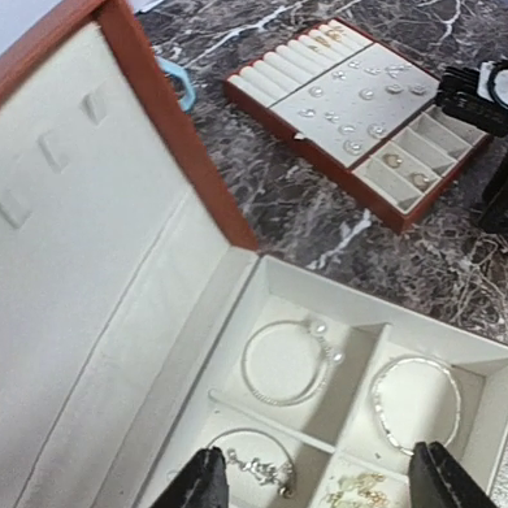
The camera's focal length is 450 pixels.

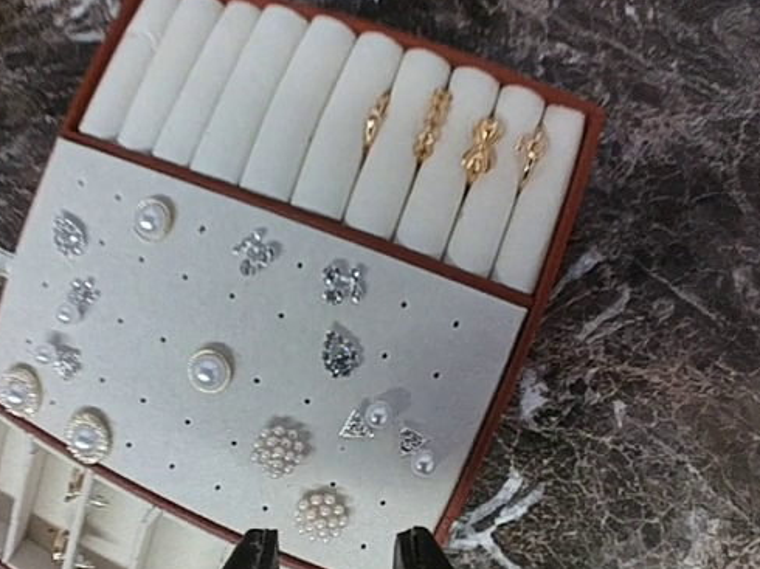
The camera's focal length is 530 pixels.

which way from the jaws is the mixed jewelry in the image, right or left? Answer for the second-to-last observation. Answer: Right.
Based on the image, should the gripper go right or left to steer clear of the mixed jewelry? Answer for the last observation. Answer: Right.
